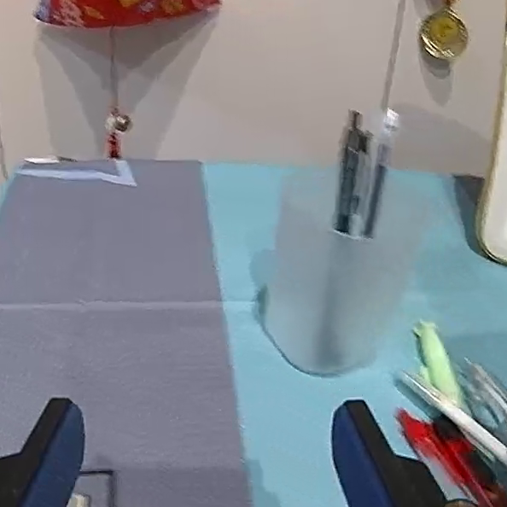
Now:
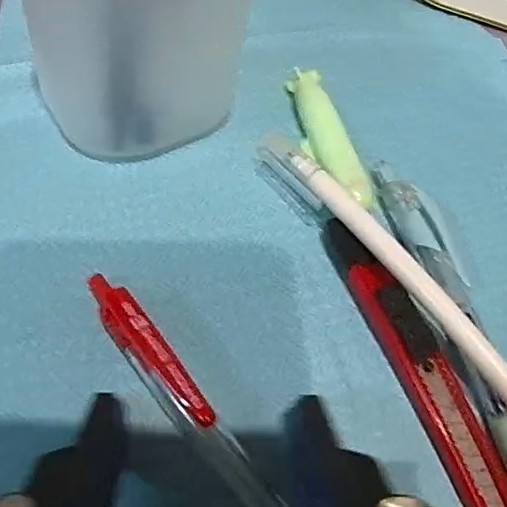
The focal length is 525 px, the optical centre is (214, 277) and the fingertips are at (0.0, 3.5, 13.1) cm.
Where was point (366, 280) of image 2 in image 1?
[457, 448]
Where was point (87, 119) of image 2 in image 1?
[307, 351]
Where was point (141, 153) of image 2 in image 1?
[331, 371]
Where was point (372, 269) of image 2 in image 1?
[460, 441]
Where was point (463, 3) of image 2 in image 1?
out of view
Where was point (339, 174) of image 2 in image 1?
[444, 390]
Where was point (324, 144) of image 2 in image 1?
[437, 372]
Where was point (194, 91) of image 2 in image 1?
[367, 339]
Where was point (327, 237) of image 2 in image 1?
[437, 426]
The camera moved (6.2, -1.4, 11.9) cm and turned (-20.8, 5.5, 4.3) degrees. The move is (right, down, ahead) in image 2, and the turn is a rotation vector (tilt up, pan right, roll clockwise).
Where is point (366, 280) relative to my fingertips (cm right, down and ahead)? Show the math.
Same point in image 1: (457, 448)
Lens distortion: too large to triangulate
Estimated depth ≈ 14.3 cm
Right of the camera ≈ 4.3 cm
Down from the camera ≈ 0.1 cm
Offset = (right, down, depth) − fingertips = (4.3, 0.1, 14.3) − (0.0, 3.5, 13.1) = (4.3, -3.4, 1.2) cm
Between the fingers? no
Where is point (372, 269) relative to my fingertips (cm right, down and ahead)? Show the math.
Same point in image 1: (460, 441)
Lens distortion: too large to triangulate
Estimated depth ≈ 14.4 cm
Right of the camera ≈ 4.5 cm
Down from the camera ≈ -0.2 cm
Offset = (right, down, depth) − fingertips = (4.5, -0.2, 14.4) − (0.0, 3.5, 13.1) = (4.5, -3.7, 1.3) cm
Between the fingers? no
